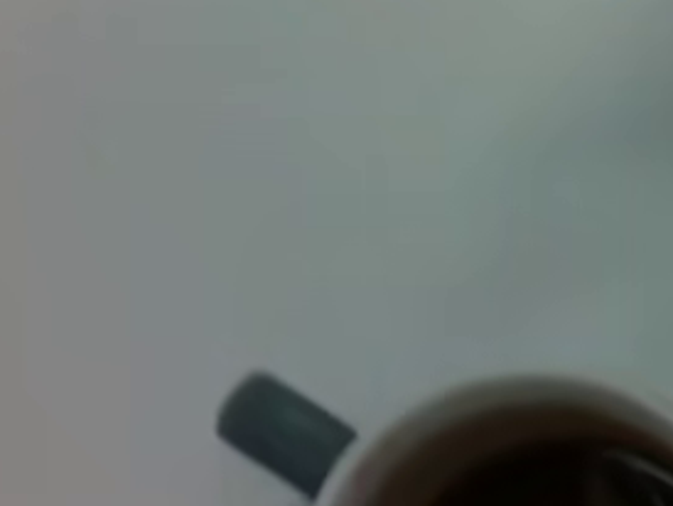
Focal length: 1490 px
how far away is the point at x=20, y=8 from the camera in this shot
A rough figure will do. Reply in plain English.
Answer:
Somewhere near 0.41 metres.
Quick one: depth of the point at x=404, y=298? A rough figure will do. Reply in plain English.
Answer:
Around 0.36 metres.
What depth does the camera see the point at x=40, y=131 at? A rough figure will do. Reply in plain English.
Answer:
It's 0.40 metres away.
